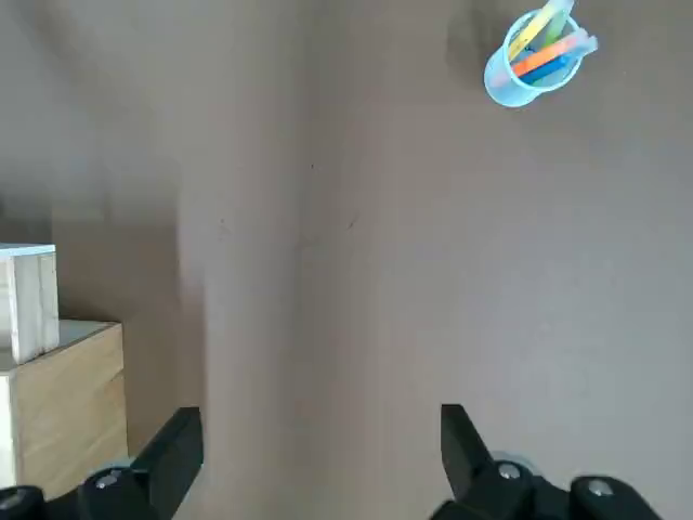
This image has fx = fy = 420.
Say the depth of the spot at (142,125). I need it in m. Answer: 0.604 m
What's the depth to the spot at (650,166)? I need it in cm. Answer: 57.2 cm
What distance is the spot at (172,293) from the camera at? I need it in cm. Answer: 63.8 cm
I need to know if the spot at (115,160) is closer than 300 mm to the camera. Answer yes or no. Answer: no
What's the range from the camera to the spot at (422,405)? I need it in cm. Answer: 64.1 cm
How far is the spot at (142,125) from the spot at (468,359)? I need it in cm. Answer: 58.9 cm
